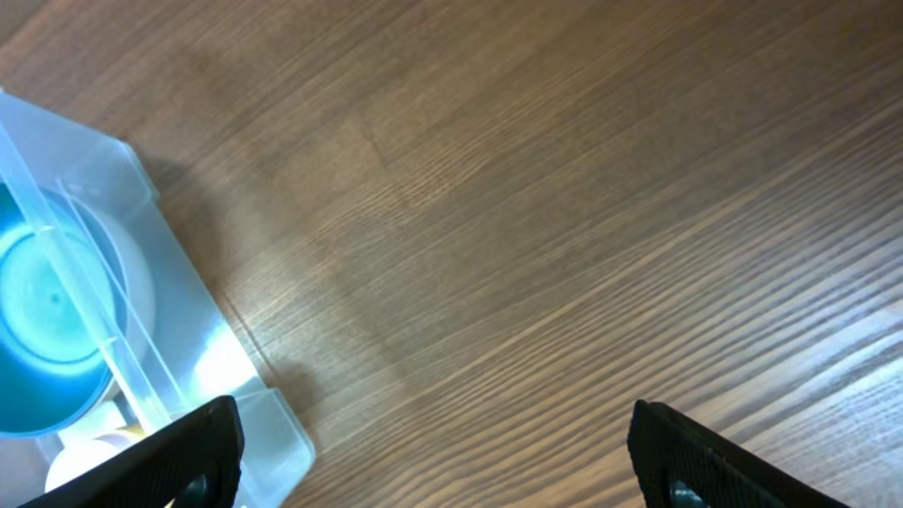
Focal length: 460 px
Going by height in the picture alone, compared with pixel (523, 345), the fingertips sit lower.
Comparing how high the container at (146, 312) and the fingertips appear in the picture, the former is higher.
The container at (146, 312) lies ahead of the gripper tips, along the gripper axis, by 18.6 centimeters.
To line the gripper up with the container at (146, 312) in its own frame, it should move 20.3 centimeters left and 9.1 centimeters down.
